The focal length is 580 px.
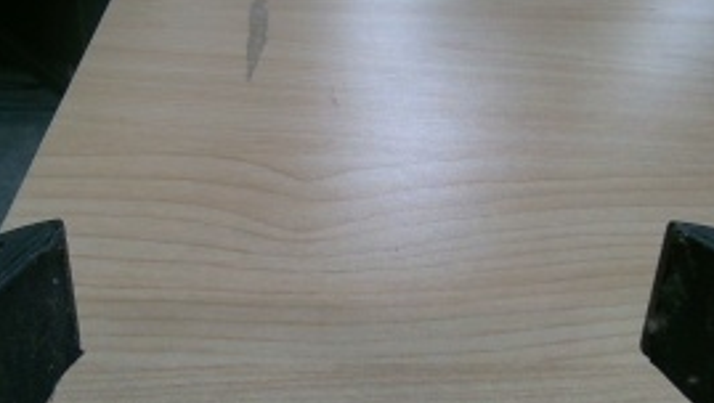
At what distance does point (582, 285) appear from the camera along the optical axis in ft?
0.638

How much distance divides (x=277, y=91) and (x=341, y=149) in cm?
5.0

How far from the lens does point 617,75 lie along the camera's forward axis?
0.308 metres

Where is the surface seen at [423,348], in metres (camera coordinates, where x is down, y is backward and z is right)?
(0.043, -0.167, 0.019)

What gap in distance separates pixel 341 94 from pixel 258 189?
0.250ft

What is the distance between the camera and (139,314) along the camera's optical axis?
163 millimetres

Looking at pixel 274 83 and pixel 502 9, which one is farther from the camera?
pixel 502 9

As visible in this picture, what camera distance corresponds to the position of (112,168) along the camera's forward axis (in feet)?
0.690

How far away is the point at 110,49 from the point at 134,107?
0.054 metres

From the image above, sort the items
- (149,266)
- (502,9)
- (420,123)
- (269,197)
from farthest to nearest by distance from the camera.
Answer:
(502,9) → (420,123) → (269,197) → (149,266)

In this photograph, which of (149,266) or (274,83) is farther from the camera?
(274,83)

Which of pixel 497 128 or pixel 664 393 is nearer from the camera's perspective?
pixel 664 393

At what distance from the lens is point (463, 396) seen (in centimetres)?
15.7

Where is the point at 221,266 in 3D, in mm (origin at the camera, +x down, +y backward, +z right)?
(21, -181, -44)

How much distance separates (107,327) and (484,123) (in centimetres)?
17.8

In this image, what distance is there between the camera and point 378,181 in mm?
222

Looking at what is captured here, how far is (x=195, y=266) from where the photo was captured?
18.0 centimetres

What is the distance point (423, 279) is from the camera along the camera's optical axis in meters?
0.187

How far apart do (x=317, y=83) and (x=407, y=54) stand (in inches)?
2.24

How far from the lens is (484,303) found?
183 millimetres

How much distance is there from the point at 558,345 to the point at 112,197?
0.155 metres

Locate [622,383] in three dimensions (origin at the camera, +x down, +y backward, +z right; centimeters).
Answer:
(5.1, -16.7, 7.4)

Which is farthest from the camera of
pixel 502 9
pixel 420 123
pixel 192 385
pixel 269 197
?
pixel 502 9
